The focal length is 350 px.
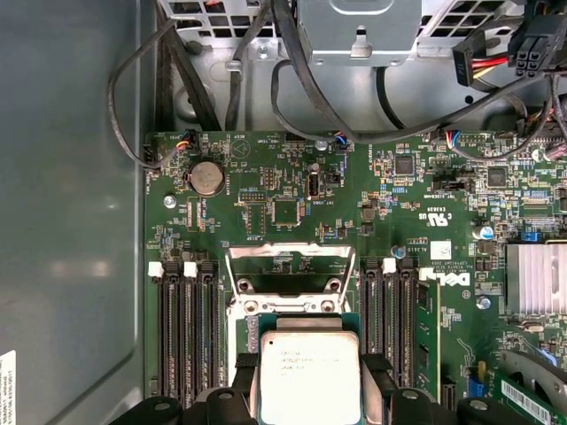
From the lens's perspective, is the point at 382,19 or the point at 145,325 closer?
the point at 382,19

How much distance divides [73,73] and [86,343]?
12.0 centimetres

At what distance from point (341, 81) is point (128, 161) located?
0.473 ft

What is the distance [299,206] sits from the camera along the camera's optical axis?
218mm

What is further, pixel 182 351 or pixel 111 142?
pixel 182 351

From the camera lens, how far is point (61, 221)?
0.142m

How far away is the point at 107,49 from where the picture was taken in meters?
0.179

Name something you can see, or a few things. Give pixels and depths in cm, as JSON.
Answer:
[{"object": "finned heatsink", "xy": [536, 280], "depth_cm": 20.5}, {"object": "cpu cover", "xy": [285, 250], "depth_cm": 21.6}]

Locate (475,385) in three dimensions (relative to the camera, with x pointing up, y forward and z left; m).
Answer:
(-0.101, 0.208, -0.115)

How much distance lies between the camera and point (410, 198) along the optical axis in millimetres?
218

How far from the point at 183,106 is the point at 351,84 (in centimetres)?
11.3

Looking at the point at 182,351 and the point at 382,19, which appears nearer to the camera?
the point at 382,19

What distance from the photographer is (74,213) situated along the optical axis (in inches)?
5.96

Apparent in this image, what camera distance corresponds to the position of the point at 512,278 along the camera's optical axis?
0.210 m

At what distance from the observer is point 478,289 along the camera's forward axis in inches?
8.53

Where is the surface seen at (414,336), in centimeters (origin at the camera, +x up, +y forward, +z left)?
(-7.2, 21.0, -7.9)

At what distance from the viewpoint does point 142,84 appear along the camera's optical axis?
0.217 m

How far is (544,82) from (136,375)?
317mm
